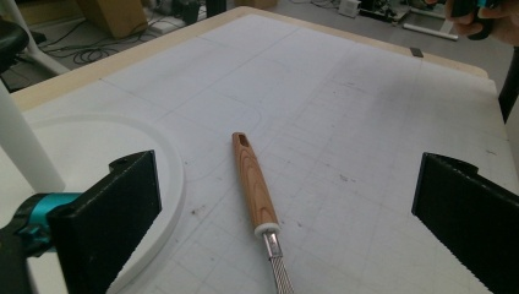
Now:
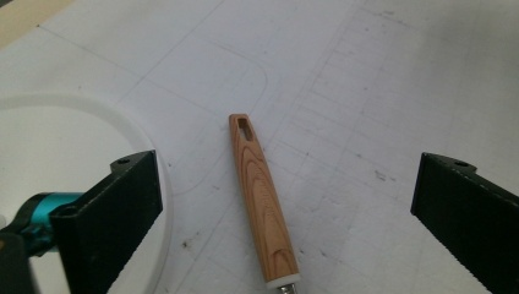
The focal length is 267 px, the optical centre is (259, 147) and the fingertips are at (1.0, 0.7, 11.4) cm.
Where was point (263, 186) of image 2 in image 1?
[255, 171]
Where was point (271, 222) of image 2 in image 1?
[259, 190]
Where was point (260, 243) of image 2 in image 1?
[250, 203]
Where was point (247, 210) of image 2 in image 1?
[243, 189]
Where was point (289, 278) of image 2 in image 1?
[272, 225]
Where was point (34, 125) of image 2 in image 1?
[91, 132]
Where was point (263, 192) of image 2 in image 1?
[255, 175]
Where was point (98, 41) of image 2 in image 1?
[141, 89]
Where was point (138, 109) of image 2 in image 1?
[167, 129]
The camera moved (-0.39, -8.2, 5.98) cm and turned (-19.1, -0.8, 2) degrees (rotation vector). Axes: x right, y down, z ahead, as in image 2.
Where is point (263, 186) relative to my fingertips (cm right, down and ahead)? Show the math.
Match in image 1: (255, 171)
Lens distortion: small
Corrected for the turn = (255, 171) rotated by (19.1, 0.8, -2) degrees = (258, 81)
Shift in y = 81 − 186 = -105 px
Pixels from centre = 81 − 147 = -66 px
Depth = (focal length × move down − pixels from centre × move ahead) ÷ shift = (267 × (-8.2) − (-66) × 5.98) ÷ (-105) = (-2189.4 − (-394.68)) ÷ (-105) = -1794.72 ÷ (-105) = 17.1 cm
Right of the camera = (x − centre x) × depth ÷ focal length = (263 − 259) × 17.1 ÷ 267 = 0.3 cm
Down from the camera = (y − centre y) × depth ÷ focal length = (186 − 147) × 17.1 ÷ 267 = 2.5 cm
From the fingertips = (right, down, depth) − fingertips = (0.3, 2.5, 17.1) − (1.0, 0.7, 11.4) = (-0.7, 1.8, 5.7) cm
Between the fingers? no
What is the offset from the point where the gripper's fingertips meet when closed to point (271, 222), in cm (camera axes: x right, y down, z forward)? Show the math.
Match in image 1: (259, 190)
Lens distortion: small
Corrected for the turn = (259, 190) rotated by (19.1, 0.8, -2) degrees = (263, 100)
Shift in y = 100 − 222 = -122 px
Pixels from centre = 100 − 147 = -47 px
Depth = (focal length × move down − pixels from centre × move ahead) ÷ shift = (267 × (-8.2) − (-47) × 5.98) ÷ (-122) = (-2189.4 − (-281.06)) ÷ (-122) = -1908.34 ÷ (-122) = 15.6 cm
Right of the camera = (x − centre x) × depth ÷ focal length = (271 − 259) × 15.6 ÷ 267 = 0.7 cm
Down from the camera = (y − centre y) × depth ÷ focal length = (222 − 147) × 15.6 ÷ 267 = 4.4 cm
From the fingertips = (right, down, depth) − fingertips = (0.7, 4.4, 15.6) − (1.0, 0.7, 11.4) = (-0.3, 3.7, 4.2) cm
Between the fingers? no
